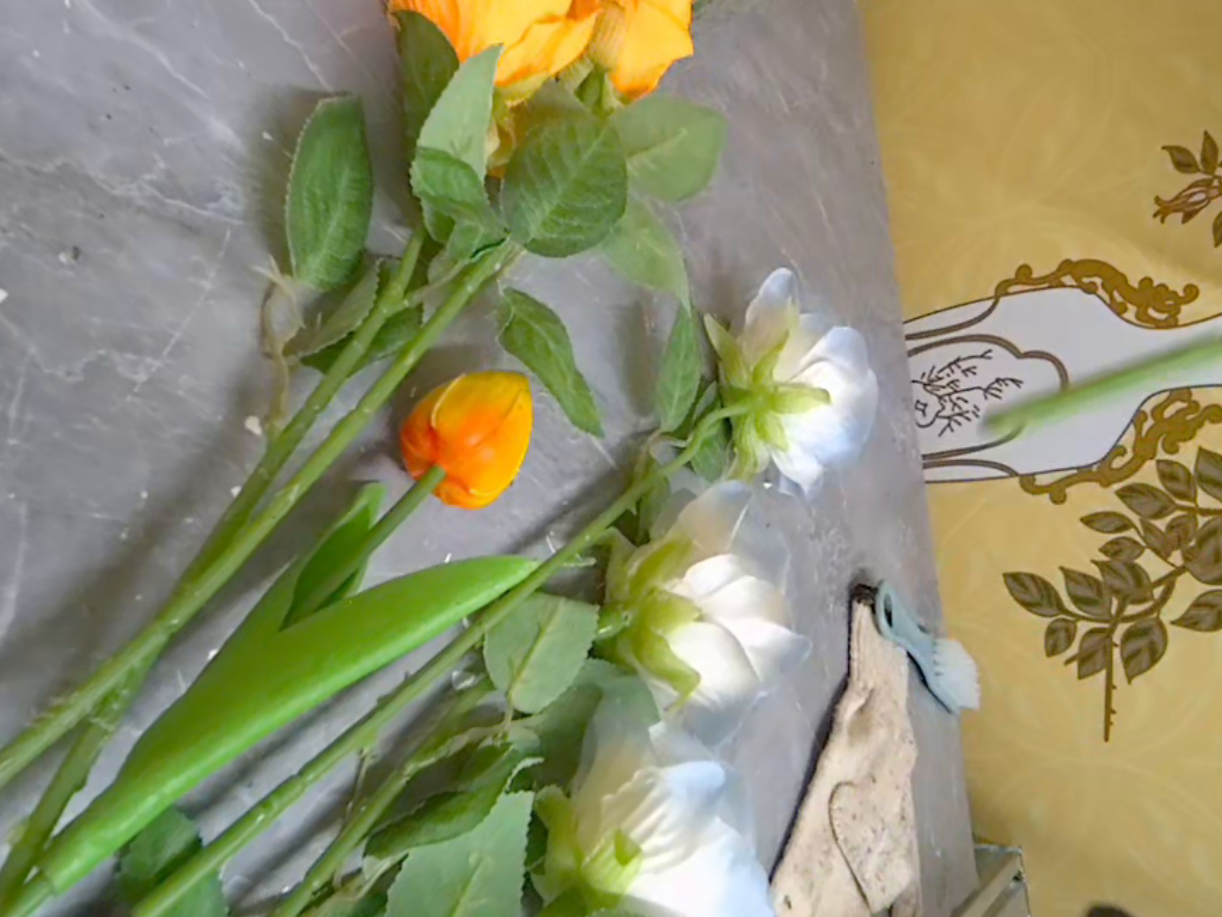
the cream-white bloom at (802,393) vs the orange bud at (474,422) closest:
The orange bud.
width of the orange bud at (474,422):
3.7 cm.
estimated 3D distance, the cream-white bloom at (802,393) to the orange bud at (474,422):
19.5 cm.
